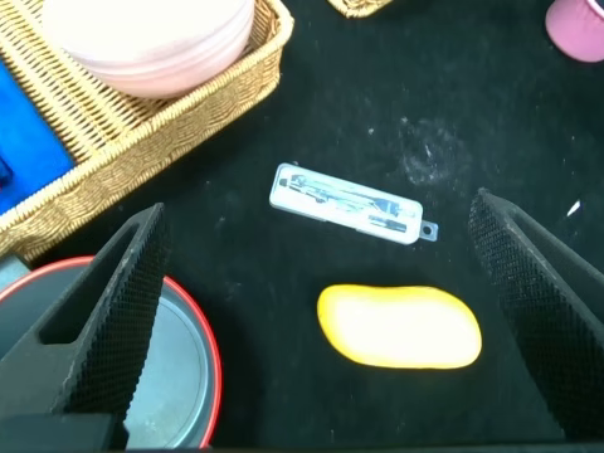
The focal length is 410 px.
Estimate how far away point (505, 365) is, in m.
0.32
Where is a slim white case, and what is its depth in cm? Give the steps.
Position in the image: (347, 204)
Opposite edges: (273, 183), (436, 230)
Size in pixels = sqrt((436 - 273)**2 + (230 - 183)**2) = 170 px
True size ~ 14.5 cm
Depth = focal length * true size / size in pixels = 410 * 14.5 / 170 = 35.0 cm
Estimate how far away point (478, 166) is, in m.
0.37
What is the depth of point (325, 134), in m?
0.36
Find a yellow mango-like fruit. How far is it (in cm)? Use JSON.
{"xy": [400, 325], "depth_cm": 27.7}
